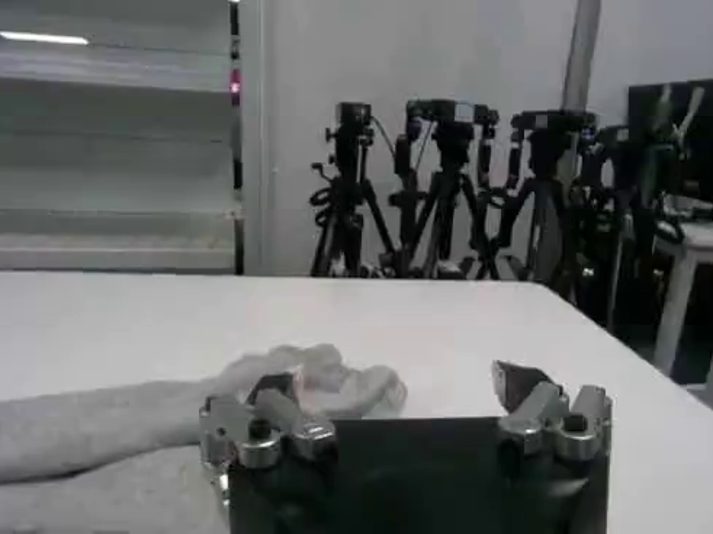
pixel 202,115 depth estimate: 1.3 meters
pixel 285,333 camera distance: 0.5 meters
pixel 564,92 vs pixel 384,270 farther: Pixel 564,92
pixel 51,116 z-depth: 1.3 meters
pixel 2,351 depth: 0.5 meters
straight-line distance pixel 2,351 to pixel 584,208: 1.3 meters
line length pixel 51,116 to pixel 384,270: 1.0 meters
